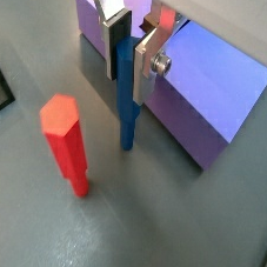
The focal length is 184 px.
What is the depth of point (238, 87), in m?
0.182
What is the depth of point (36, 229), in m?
0.169
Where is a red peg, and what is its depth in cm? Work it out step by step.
Location: (65, 144)
Opposite edges: (50, 149), (82, 143)
Size in pixels = √((82 − 50)² + (149 − 143)²) = 33 px
Actual size ≈ 2.0 cm
Distance from the camera = focal length × actual size ÷ size in pixels = 184 × 2.0 ÷ 33 = 11.2 cm
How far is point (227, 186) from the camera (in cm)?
19.6
